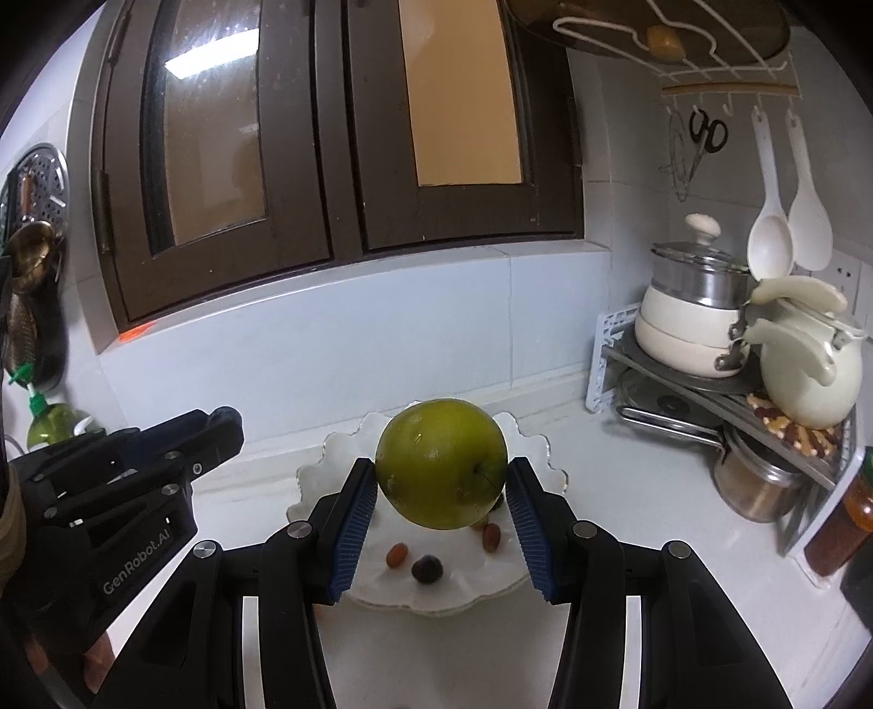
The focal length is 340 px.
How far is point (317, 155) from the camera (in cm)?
34.1
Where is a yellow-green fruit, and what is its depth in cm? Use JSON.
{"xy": [441, 454], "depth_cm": 10.3}
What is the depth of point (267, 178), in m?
0.330
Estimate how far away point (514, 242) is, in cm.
46.4
